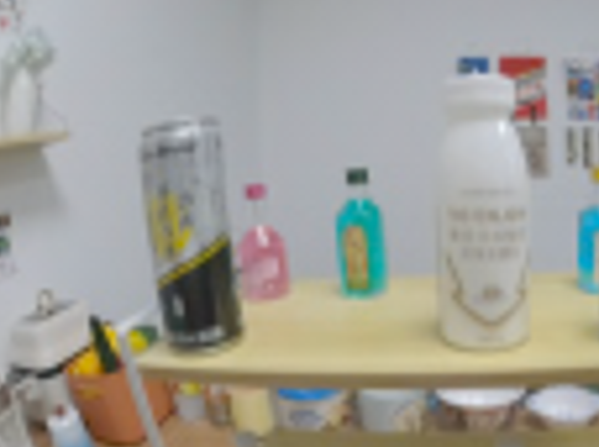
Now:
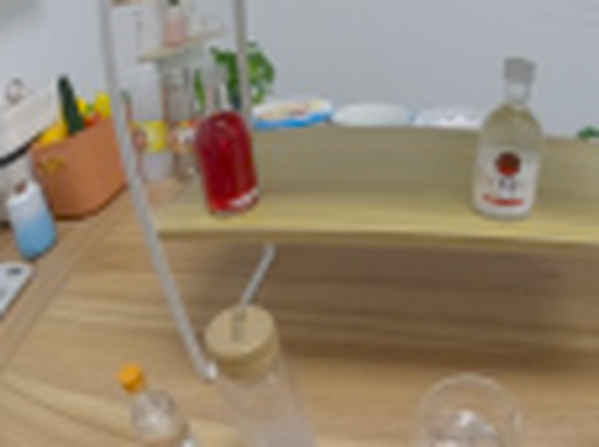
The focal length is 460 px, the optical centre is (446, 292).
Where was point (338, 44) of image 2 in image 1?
hidden
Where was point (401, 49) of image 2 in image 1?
[421, 259]
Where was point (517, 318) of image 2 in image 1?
out of view
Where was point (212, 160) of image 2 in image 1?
out of view
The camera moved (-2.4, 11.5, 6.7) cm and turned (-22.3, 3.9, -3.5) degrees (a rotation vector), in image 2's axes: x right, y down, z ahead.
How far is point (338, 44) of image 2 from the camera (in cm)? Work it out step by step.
Match in image 1: hidden, so can't triangulate
Estimated depth: about 179.2 cm
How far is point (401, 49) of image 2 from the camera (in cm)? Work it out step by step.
Match in image 1: (421, 259)
Lens distortion: too large to triangulate
Estimated depth: about 181.7 cm
